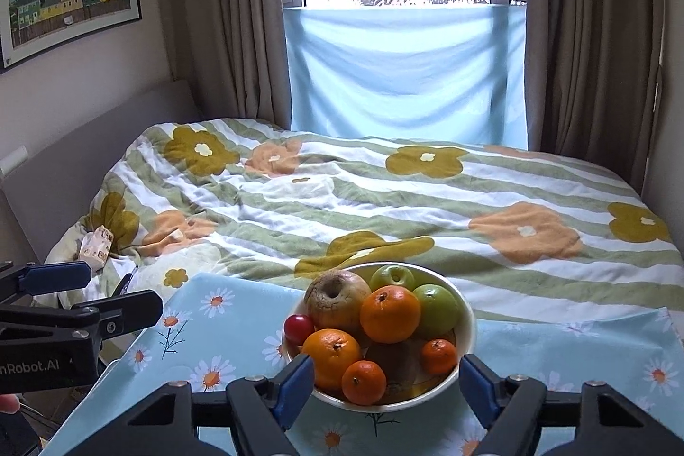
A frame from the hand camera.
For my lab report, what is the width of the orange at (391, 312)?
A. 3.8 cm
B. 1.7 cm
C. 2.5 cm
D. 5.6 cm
D
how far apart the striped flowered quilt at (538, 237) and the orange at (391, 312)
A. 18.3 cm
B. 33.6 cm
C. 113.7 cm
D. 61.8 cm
D
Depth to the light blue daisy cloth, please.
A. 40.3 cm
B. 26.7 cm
A
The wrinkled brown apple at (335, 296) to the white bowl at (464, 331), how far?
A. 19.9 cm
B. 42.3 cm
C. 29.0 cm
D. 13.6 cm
D
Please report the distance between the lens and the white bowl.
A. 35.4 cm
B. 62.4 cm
A
